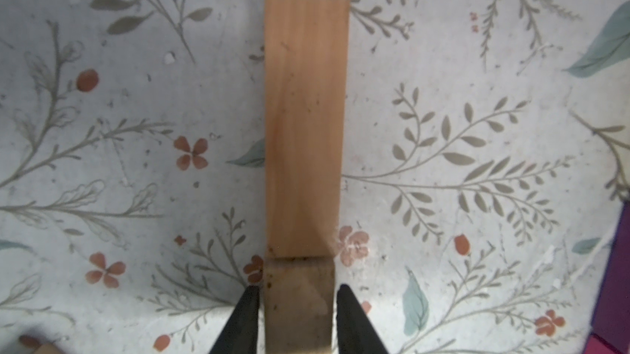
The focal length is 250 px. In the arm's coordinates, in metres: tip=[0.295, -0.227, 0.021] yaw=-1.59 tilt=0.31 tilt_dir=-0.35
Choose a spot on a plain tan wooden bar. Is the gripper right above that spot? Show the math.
Plain tan wooden bar: at (298, 323)
Going straight down, the gripper lands at: (296, 297)
Error right in the picture ≈ -0.001 m
Error up in the picture ≈ -0.001 m
Picture right, in the arm's axes = (cos(yaw), sin(yaw)) = (cos(-1.59), sin(-1.59)) = (-0.019, -1.000)
Picture up, in the arm's axes = (-sin(yaw), cos(yaw)) = (1.000, -0.019)
Move = error right × picture right + error up × picture up = -0.001 × (-0.019, -1.000) + (-0.001) × (1.000, -0.019) = (-0.001, 0.001) m
Target = tip + move = (0.295, -0.227) + (-0.001, 0.001) = (0.294, -0.226) m
Length of the move = √((-0.001)² + 0.001²) = 0.001 m
Lined up (within 0.02 m)? 0.001 < 0.02, so yes
